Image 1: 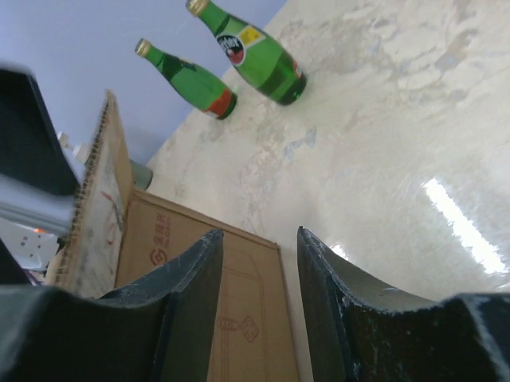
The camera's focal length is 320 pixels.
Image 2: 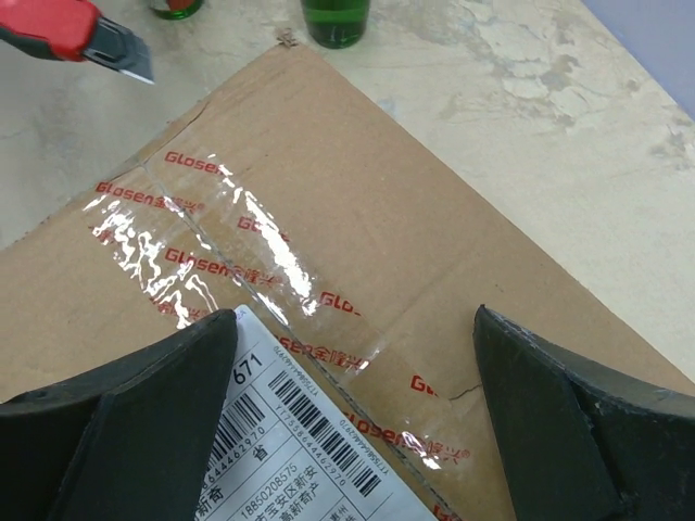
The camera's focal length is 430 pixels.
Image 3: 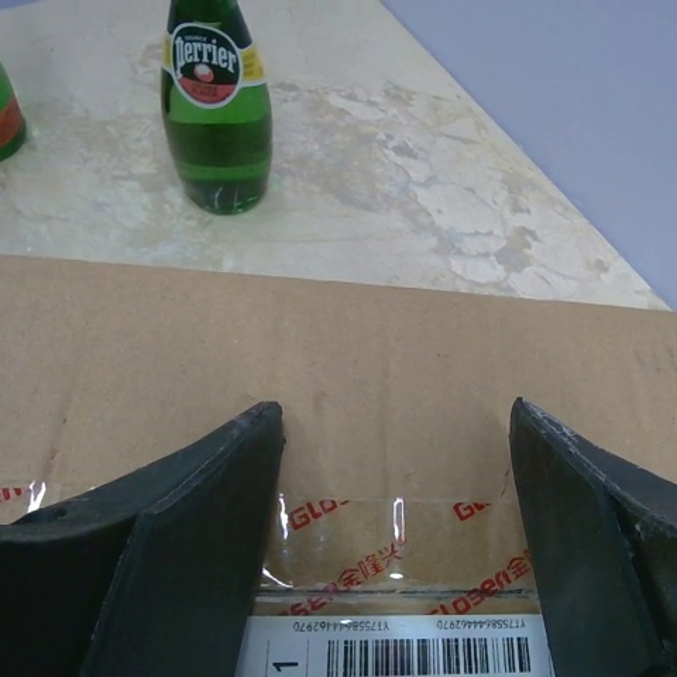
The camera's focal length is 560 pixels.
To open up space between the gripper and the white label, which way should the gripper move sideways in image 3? Right.
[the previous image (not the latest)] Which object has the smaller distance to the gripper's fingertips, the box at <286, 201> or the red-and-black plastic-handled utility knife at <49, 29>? The box.
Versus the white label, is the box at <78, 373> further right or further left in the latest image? Left.
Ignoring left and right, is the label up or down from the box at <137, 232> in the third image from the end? Up.
